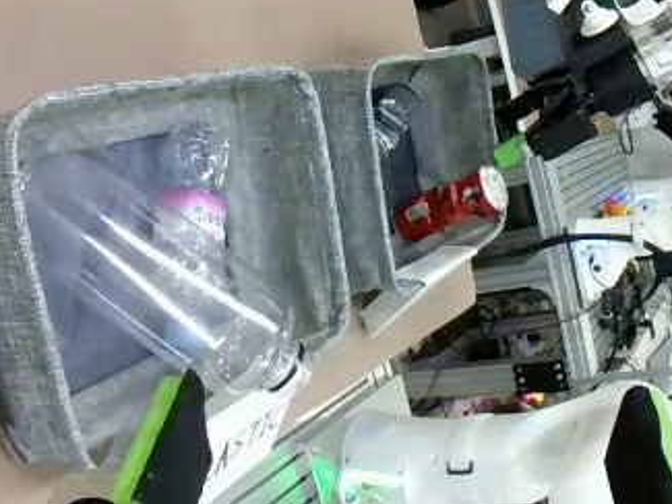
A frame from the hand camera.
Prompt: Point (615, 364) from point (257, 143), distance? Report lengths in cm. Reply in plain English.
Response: Point (615, 364) and point (257, 143) sit about 173cm from each other.

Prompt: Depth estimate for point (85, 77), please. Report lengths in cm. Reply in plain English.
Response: The range from the camera to point (85, 77) is 53cm.

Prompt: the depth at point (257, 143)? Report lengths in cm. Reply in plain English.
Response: The z-distance from the camera to point (257, 143) is 61cm.

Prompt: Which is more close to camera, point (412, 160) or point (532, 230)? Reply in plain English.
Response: In the depth comparison of point (412, 160) and point (532, 230), the closer one is point (412, 160).

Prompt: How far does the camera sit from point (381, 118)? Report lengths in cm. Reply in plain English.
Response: Relative to the camera, point (381, 118) sits at a depth of 85cm.

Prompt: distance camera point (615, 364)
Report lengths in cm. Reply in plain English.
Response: The depth of point (615, 364) is 205cm.

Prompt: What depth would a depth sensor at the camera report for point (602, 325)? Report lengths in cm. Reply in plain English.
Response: Point (602, 325) lies at roughly 200cm from the camera.

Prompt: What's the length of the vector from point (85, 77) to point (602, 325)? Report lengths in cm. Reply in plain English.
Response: The vector from point (85, 77) to point (602, 325) has a length of 177cm.

